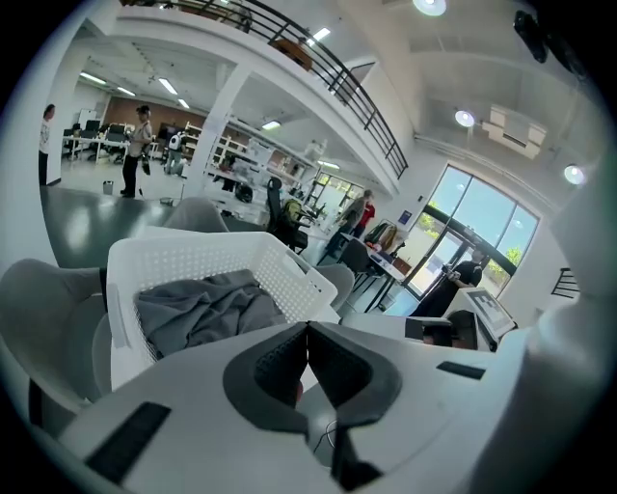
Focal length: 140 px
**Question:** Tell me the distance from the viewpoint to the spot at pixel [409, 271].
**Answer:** About 408.7 cm

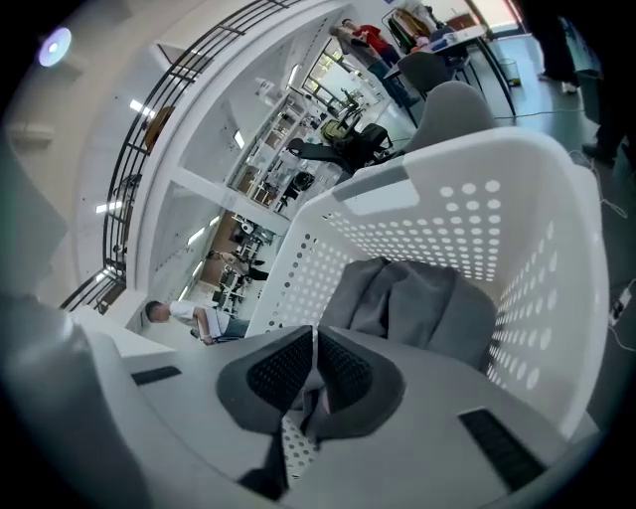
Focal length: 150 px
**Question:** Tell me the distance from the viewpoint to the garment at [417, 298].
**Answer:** About 15.4 cm

